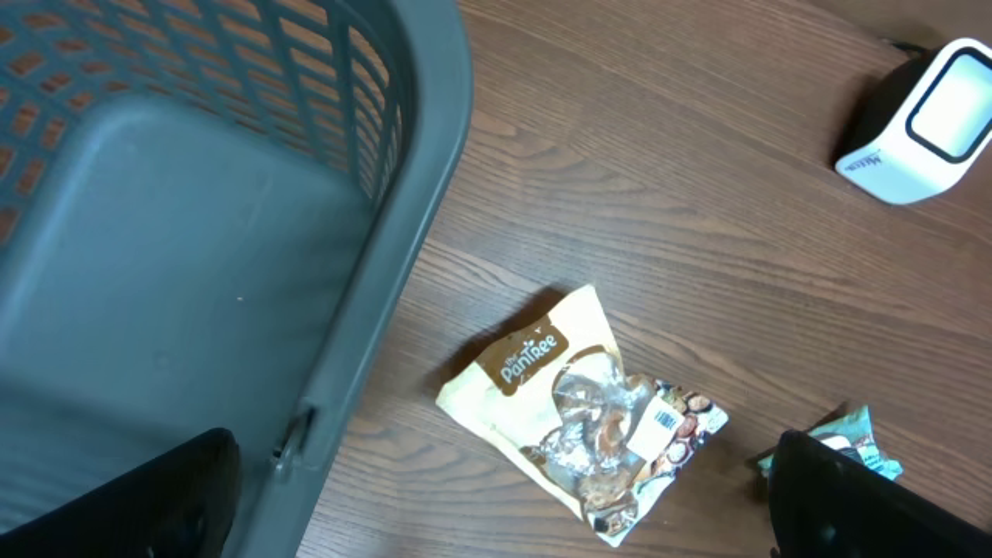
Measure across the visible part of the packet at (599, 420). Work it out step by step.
Actual span ≈ 19.6 cm
Opposite edges: (506, 337), (669, 483)
Apparent span = √((669 - 506)² + (483 - 337)²) = 219 px
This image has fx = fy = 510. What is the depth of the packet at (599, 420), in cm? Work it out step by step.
Depth = focal length × actual span / apparent span = 510 × 19.6 / 219 = 45.6 cm
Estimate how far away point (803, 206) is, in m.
0.496
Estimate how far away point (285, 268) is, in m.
0.402
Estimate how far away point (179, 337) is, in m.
0.387
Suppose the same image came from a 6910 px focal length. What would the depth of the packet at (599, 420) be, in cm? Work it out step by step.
Depth = focal length × actual span / apparent span = 6910 × 19.6 / 219 = 618.4 cm
